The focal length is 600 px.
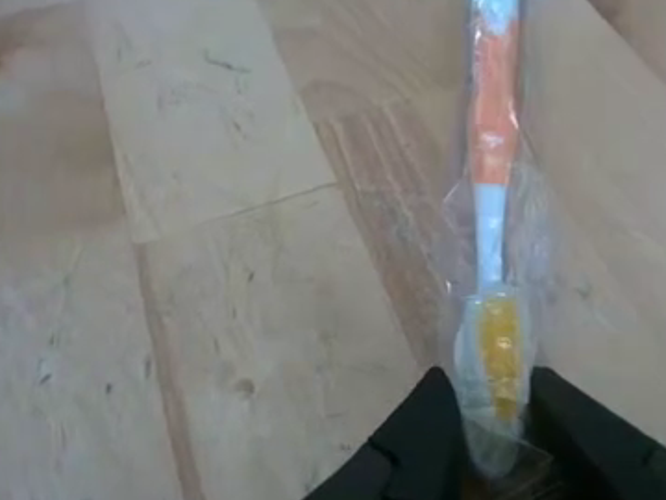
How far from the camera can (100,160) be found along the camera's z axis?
139 millimetres

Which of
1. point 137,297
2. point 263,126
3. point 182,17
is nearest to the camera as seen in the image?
point 137,297

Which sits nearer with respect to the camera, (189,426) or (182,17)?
(189,426)

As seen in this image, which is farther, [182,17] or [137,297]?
[182,17]

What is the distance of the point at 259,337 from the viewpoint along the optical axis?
111mm

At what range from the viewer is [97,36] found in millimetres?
163

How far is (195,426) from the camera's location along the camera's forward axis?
0.103m

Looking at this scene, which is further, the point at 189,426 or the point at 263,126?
the point at 263,126

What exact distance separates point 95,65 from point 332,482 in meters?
0.127

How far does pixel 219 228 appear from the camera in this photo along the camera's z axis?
125mm

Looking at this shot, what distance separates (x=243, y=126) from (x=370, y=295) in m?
0.052

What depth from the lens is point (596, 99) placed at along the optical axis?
0.134m

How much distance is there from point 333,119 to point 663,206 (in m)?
0.074

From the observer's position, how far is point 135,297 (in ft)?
0.390

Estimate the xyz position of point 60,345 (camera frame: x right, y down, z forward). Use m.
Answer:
(-0.048, 0.017, 0.115)

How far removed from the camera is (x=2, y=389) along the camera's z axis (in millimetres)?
112

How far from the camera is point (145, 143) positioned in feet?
0.462

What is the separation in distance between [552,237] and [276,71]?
77 millimetres

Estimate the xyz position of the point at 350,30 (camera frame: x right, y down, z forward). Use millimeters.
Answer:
(5, -55, 155)

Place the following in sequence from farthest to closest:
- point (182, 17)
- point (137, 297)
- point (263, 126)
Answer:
point (182, 17), point (263, 126), point (137, 297)

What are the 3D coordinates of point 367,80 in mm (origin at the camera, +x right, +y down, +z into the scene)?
(9, -40, 145)

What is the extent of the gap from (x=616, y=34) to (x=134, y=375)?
136mm

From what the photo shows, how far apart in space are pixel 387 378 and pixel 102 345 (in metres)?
0.051
